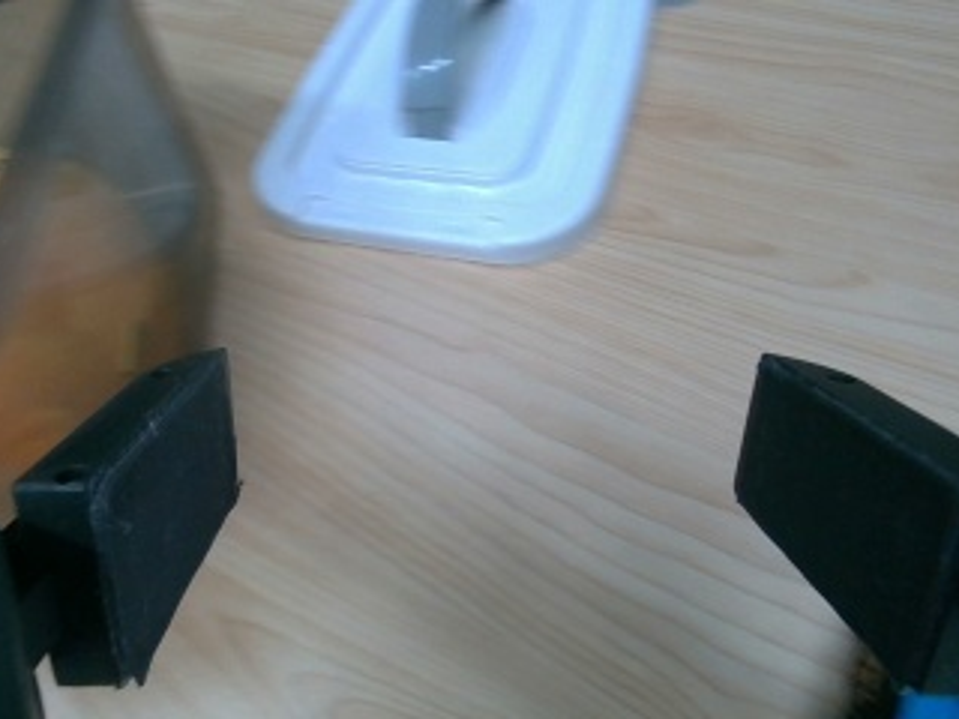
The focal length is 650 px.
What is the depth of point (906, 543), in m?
0.07
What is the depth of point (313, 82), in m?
0.35
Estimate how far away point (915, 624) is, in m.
0.07
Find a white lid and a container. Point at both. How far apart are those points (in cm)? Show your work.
White lid: at (463, 136), depth ≈ 30.9 cm
Container: at (13, 271), depth ≈ 14.4 cm
Gap in the image plane ≈ 14.0 cm
Depth gap = 30.9 - 14.4 = 16.5 cm
Total distance = sqrt(gap in the image plane^2 + depth gap^2) = sqrt(14.0^2 + 16.5^2) = 21.6 cm
